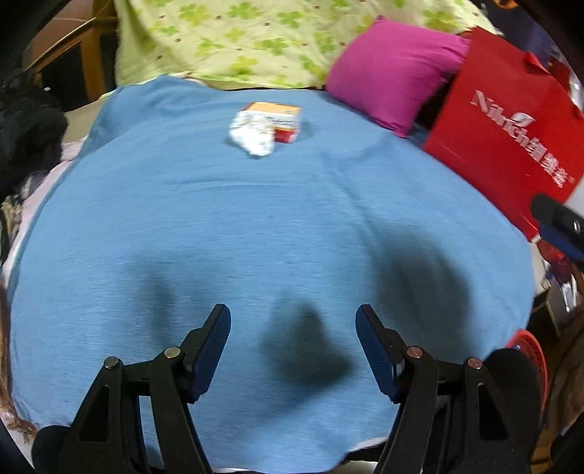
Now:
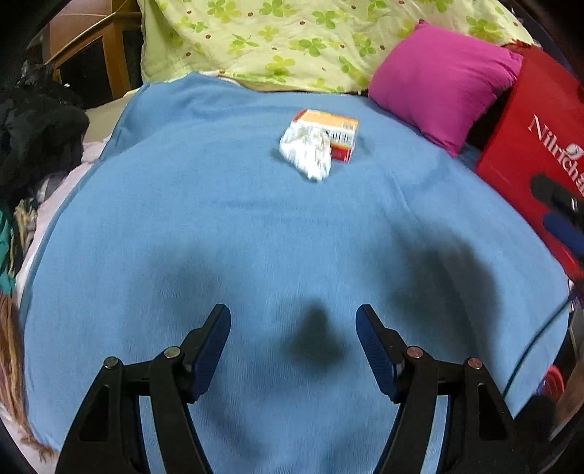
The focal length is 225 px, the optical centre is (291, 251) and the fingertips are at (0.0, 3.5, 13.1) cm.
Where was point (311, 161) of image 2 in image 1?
[254, 142]
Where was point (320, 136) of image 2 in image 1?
[264, 121]
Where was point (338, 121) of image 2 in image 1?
[282, 108]
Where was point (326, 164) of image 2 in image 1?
[269, 144]
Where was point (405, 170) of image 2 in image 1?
[342, 147]
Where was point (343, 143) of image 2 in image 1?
[285, 126]
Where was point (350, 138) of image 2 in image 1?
[292, 122]
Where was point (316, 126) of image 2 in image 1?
[260, 113]
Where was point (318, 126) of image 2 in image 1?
[262, 113]
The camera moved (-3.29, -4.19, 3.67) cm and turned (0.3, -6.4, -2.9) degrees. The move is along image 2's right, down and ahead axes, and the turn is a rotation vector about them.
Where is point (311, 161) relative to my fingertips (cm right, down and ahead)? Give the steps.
Match in image 1: (254, 142)
Lens distortion: too large to triangulate
Depth by eye ≈ 23.3 cm
Right of the camera ≈ 2.2 cm
Down from the camera ≈ -9.9 cm
From the fingertips = (right, down, depth) − fingertips = (2.2, -9.9, 23.3) − (0.0, 3.5, 13.1) = (2.2, -13.4, 10.2) cm
Is that point where the fingertips would close? no
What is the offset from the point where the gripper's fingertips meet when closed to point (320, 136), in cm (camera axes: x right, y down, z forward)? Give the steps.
Match in image 1: (264, 121)
Lens distortion: too large to triangulate
Depth by eye ≈ 23.4 cm
Right of the camera ≈ 3.4 cm
Down from the camera ≈ -13.3 cm
From the fingertips = (right, down, depth) − fingertips = (3.4, -13.3, 23.4) − (0.0, 3.5, 13.1) = (3.4, -16.8, 10.3) cm
Is that point where the fingertips would close? no
